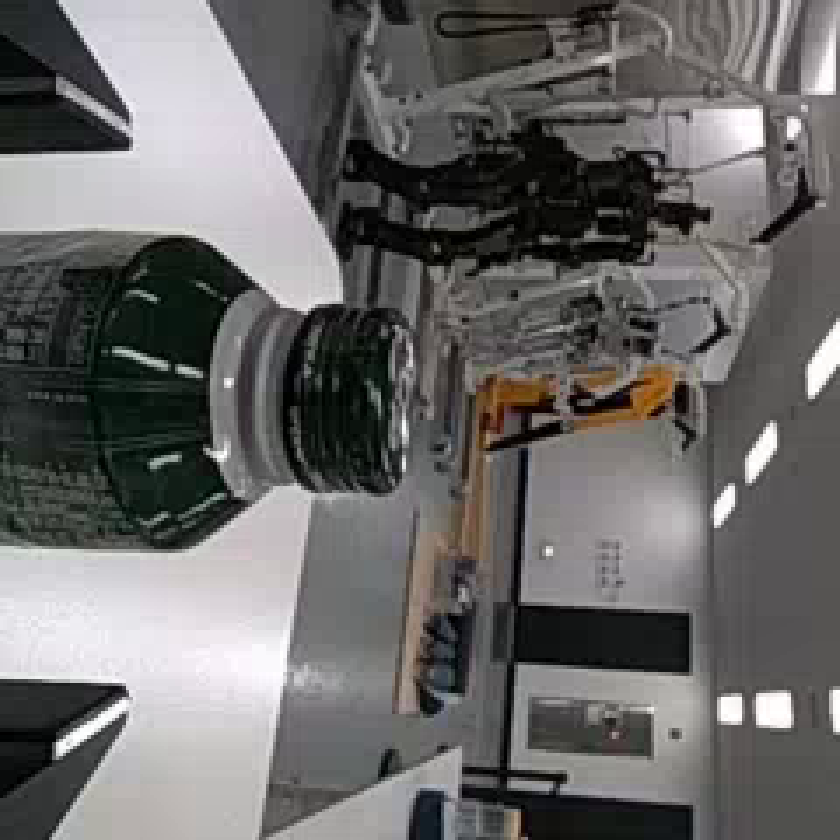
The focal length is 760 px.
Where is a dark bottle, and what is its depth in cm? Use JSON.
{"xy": [99, 393], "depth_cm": 12.8}
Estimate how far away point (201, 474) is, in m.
0.138
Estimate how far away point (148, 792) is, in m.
0.290
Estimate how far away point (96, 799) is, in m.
0.257
